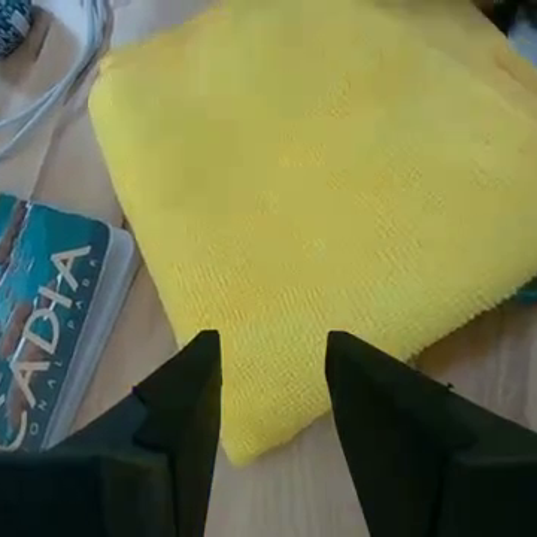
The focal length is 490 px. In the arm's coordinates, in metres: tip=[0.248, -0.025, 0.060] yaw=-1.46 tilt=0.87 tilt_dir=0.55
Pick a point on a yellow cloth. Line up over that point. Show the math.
Yellow cloth: at (361, 170)
Going straight down, the gripper lands at: (342, 393)
Error right in the image: about 0.015 m
Error up in the image: about 0.076 m
Image right, in the arm's axes = (cos(yaw), sin(yaw)) = (cos(-1.46), sin(-1.46)) = (0.111, -0.994)
Image up, in the arm's axes = (-sin(yaw), cos(yaw)) = (0.994, 0.111)
Move = error right * image right + error up * image up = 0.015 * (0.111, -0.994) + 0.076 * (0.994, 0.111) = (0.077, -0.006) m
Goal = tip + move = (0.248, -0.025) + (0.077, -0.006) = (0.325, -0.031) m
Distance to move = sqrt(0.077^2 + (-0.006)^2) = 0.077 m
Lined up before moving (within 0.02 m)? 0.077 >= 0.02, so no
